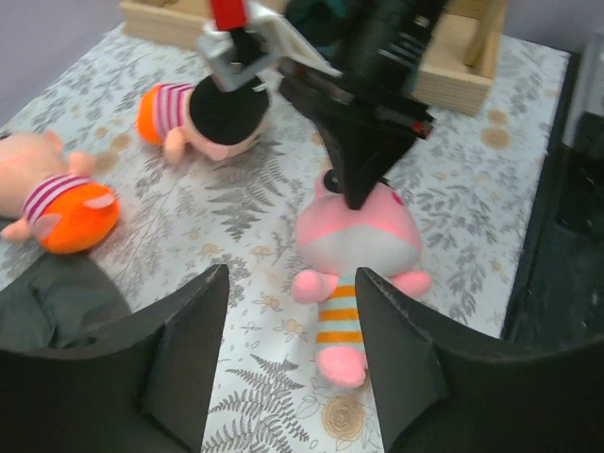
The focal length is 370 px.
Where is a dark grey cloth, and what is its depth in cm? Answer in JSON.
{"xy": [63, 296], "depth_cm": 39.6}
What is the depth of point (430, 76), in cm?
49.5
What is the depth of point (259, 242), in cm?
43.1
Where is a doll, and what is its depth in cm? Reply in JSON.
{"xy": [63, 209], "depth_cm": 37.4}
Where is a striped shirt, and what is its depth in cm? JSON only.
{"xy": [171, 94], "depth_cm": 44.5}
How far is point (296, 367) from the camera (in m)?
0.365
